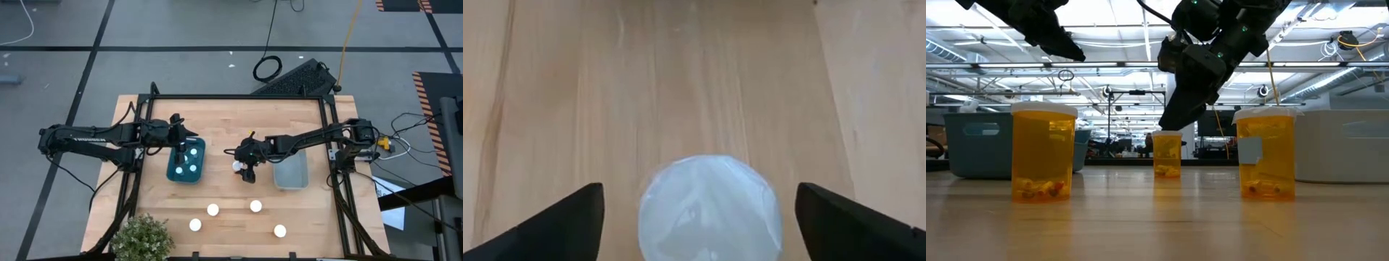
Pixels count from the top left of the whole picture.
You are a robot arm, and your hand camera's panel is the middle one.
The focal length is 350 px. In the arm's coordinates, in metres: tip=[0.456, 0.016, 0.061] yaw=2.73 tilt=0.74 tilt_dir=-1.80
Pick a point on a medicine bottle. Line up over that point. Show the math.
Medicine bottle: at (709, 226)
Spot straight below the gripper: (699, 195)
Offset right in the image ~ 0.003 m
Offset up in the image ~ -0.010 m
Image right, in the arm's axes = (cos(yaw), sin(yaw)) = (cos(2.73), sin(2.73)) = (-0.916, 0.400)
Image up, in the arm's axes = (-sin(yaw), cos(yaw)) = (-0.400, -0.916)
Move = offset right * image right + offset up * image up = 0.003 * (-0.916, 0.400) + (-0.010) * (-0.400, -0.916) = (0.001, 0.010) m
Goal = tip + move = (0.456, 0.016) + (0.001, 0.010) = (0.457, 0.026) m
Distance to move = sqrt(0.001**2 + 0.010**2) = 0.010 m
Lined up to begin with (within 0.02 m)? 0.010 < 0.02, so yes
